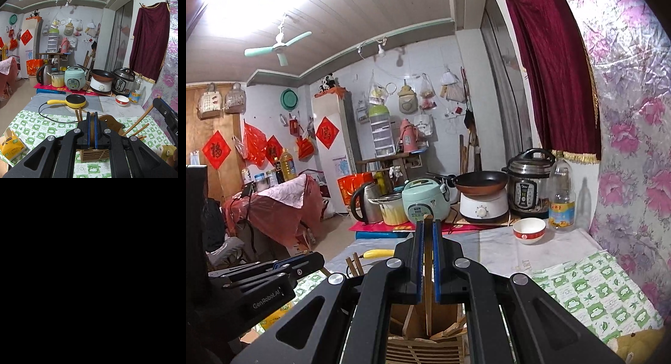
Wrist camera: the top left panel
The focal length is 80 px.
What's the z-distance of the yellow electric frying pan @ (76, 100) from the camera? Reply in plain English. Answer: Its depth is about 59.7 centimetres.
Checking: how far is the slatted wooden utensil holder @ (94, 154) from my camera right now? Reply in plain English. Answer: It's roughly 20.8 centimetres from the lens.
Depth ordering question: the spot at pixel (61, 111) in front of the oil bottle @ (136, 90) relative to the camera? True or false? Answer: true
